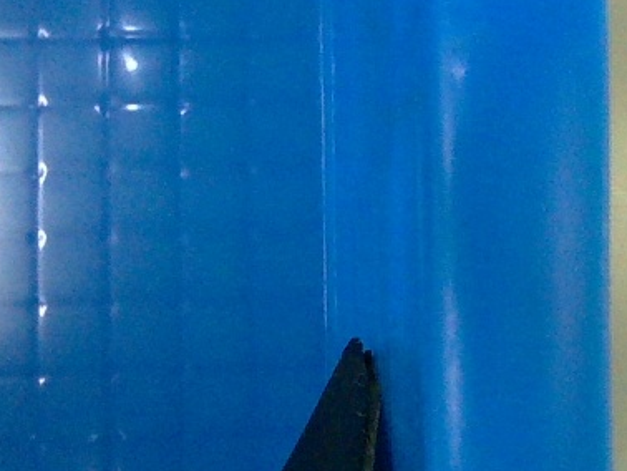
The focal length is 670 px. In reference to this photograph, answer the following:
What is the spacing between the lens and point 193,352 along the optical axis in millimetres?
216

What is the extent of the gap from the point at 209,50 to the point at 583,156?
0.178m

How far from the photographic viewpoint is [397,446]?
76mm

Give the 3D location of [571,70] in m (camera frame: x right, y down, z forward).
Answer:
(0.023, -0.015, 0.058)

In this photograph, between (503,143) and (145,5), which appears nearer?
(503,143)

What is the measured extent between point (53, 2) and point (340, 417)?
191 millimetres

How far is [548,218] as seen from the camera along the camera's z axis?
59 mm

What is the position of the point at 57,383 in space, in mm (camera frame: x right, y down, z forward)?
(-79, 46, 217)

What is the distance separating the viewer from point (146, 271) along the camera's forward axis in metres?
0.217

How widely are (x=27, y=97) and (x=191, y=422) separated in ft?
0.381

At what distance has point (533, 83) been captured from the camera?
0.058 m

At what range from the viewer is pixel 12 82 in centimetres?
22.0

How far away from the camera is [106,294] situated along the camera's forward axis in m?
0.217

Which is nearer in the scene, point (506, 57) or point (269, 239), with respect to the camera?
point (506, 57)

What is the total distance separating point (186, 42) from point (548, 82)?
179 millimetres

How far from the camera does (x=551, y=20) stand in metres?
0.058

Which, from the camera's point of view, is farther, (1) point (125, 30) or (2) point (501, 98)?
(1) point (125, 30)

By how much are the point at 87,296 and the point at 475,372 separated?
0.179 metres

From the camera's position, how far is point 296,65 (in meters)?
0.218

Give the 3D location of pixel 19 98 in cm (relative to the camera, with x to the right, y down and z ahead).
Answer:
(-9.4, -4.4, 21.9)

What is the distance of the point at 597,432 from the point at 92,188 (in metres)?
0.189
